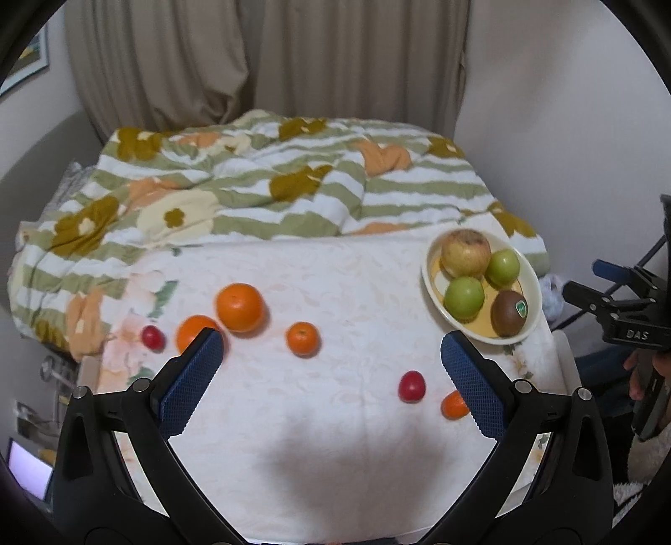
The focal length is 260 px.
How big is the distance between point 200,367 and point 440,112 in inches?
61.43

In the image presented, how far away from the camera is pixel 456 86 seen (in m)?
1.021

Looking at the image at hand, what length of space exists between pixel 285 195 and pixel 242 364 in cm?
55.2

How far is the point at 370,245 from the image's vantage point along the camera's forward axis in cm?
38.7

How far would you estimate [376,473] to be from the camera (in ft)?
0.617

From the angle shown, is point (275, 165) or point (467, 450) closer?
point (467, 450)

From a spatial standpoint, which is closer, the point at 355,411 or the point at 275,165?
the point at 355,411

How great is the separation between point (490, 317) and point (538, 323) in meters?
0.089

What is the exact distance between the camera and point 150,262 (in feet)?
1.145

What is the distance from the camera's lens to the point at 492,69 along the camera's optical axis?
75.8 centimetres

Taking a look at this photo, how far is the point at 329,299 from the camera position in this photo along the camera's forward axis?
1.063ft

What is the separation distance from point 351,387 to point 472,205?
28.65 inches

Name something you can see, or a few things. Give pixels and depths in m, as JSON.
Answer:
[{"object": "striped floral quilt", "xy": [268, 197], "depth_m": 0.719}, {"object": "small orange fruit", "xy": [454, 406], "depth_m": 0.211}]

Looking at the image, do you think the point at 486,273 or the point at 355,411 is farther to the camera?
the point at 486,273

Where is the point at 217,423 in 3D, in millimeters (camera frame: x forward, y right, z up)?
(214, -125, -180)

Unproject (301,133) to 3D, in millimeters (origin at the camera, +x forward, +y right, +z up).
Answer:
(1045, -145, 544)

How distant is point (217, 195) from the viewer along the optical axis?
0.698 metres

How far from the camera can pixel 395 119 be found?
4.313 ft
